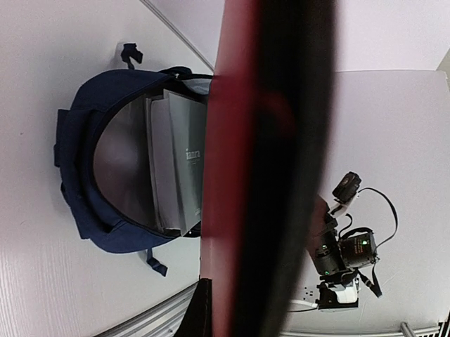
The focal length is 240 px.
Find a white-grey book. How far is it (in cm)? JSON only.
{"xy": [176, 117], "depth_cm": 36.2}
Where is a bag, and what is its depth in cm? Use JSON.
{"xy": [105, 95], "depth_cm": 23.4}
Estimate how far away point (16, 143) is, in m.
0.232
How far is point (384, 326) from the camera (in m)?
0.614
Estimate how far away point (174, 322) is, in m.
0.505
